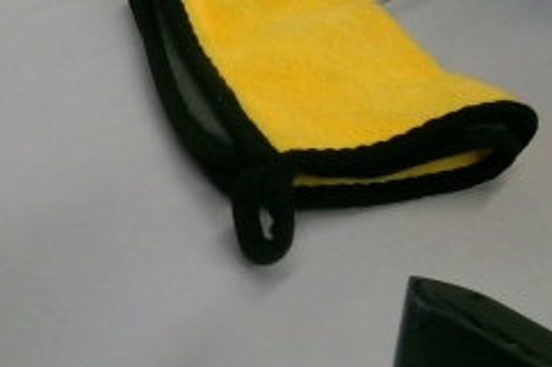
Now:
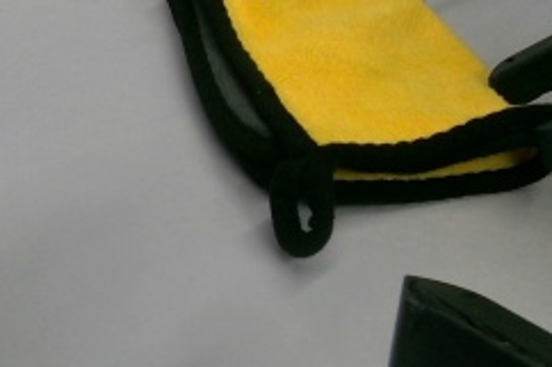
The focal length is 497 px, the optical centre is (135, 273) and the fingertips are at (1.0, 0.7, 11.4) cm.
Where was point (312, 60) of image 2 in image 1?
[273, 65]
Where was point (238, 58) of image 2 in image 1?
[199, 64]
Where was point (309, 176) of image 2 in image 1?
[269, 184]
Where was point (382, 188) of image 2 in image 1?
[342, 192]
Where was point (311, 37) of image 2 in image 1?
[271, 42]
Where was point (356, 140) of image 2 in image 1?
[316, 145]
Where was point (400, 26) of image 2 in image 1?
[358, 30]
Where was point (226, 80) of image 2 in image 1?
[189, 87]
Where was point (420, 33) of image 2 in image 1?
[378, 36]
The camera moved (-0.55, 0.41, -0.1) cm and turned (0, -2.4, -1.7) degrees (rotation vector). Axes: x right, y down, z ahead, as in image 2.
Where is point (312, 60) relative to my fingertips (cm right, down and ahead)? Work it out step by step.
Match in image 1: (273, 65)
Lens distortion: small, but the point shifts too little to triangulate reliably
Estimated depth ≈ 23.5 cm
Right of the camera ≈ 8.5 cm
Down from the camera ≈ -10.2 cm
From the fingertips = (right, down, depth) - fingertips = (8.5, -10.2, 23.5) - (1.0, 0.7, 11.4) = (7.5, -10.9, 12.1) cm
Would the fingertips close on that exact spot? no
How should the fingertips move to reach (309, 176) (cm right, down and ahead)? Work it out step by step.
Match in image 1: (269, 184)
Lens distortion: small
Without the rotation = (269, 184) rotated by (0, 2.4, 1.7) degrees = (294, 187)
Shift in x = 294 - 309 = -15 px
Pixels from centre = 294 - 135 = 159 px
Depth = (focal length * move right - pixels from centre * move ahead) / shift = (497 * (-0.55) - 159 * (-0.1)) / (-15) = (-273.35 - (-15.9)) / (-15) = -257.45 / (-15) = 17.2 cm
Right of the camera = (x - centre x) * depth / focal length = (309 - 135) * 17.2 / 497 = 6.0 cm
Down from the camera = (y - centre y) * depth / focal length = (176 - 273) * 17.2 / 497 = -3.4 cm
From the fingertips = (right, down, depth) - fingertips = (6.0, -3.4, 17.2) - (1.0, 0.7, 11.4) = (5.0, -4.1, 5.8) cm
Would the fingertips close on that exact spot? no
